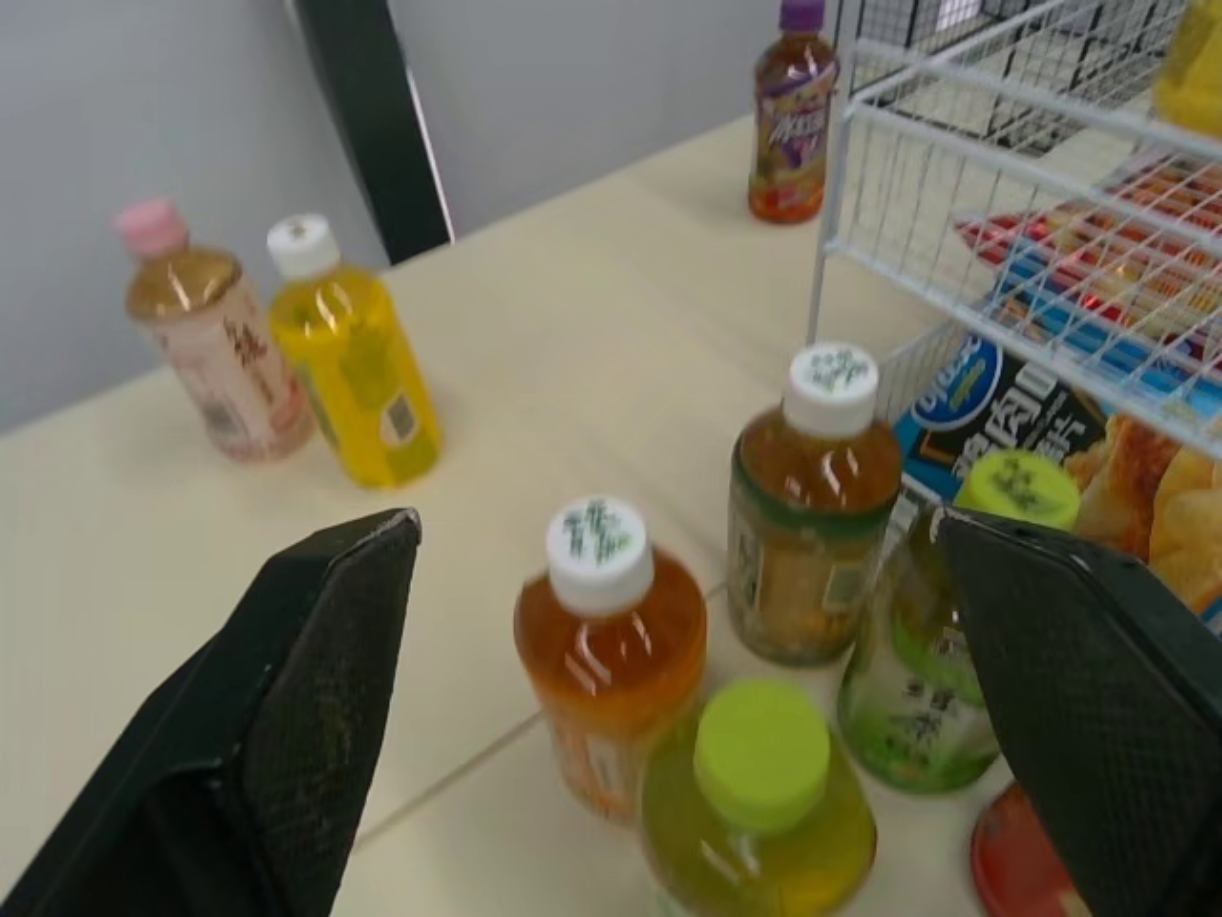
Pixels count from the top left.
> In the image, which direction should the green-capped tea bottle seen at 909,705 be nudged to increase its distance from the yellow bottle seen at 337,329, left or right?
Options: right | left
right
> To make the yellow bottle seen at 337,329 bump the purple-capped bottle seen at 795,71 by a sideways shove, should the shove go rightward or leftward, as the camera sees it?
Options: rightward | leftward
rightward
> Which fits the blank to make this false, closer to or farther from: 'the purple-capped bottle seen at 795,71 is ___ the camera than the green-capped tea bottle seen at 909,705'?
Options: farther from | closer to
closer to
> To centre the green-capped tea bottle seen at 909,705 in the shot, which way should the camera pan, right or left?
Options: left | right
right
